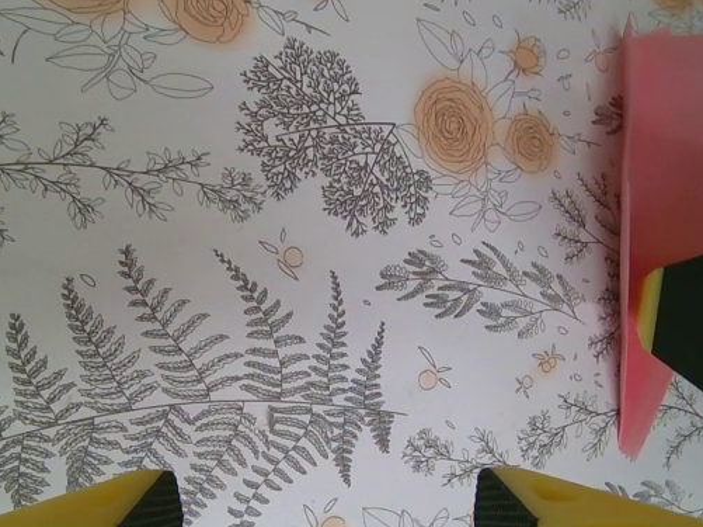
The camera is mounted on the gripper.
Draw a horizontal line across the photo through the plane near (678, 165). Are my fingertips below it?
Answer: yes
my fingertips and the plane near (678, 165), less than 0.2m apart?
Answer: no
